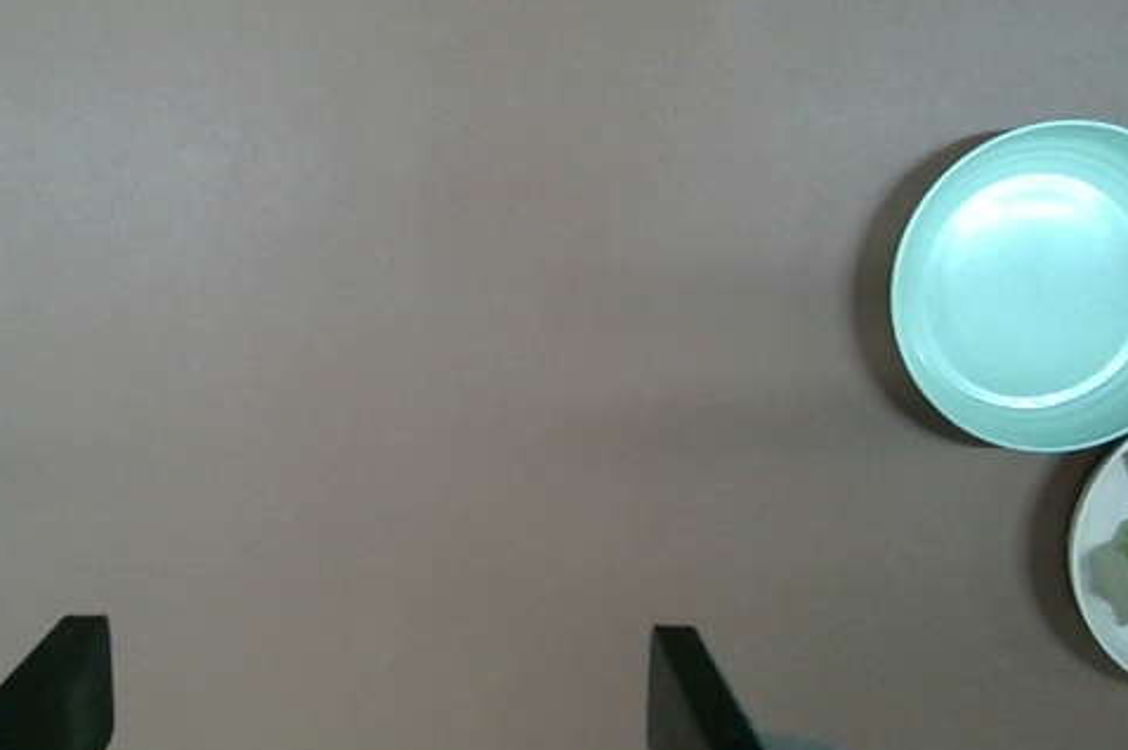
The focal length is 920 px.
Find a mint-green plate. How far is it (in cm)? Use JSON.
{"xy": [1041, 253], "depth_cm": 55.6}
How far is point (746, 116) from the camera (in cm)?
55.6
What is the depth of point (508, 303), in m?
0.572
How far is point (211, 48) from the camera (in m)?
0.557
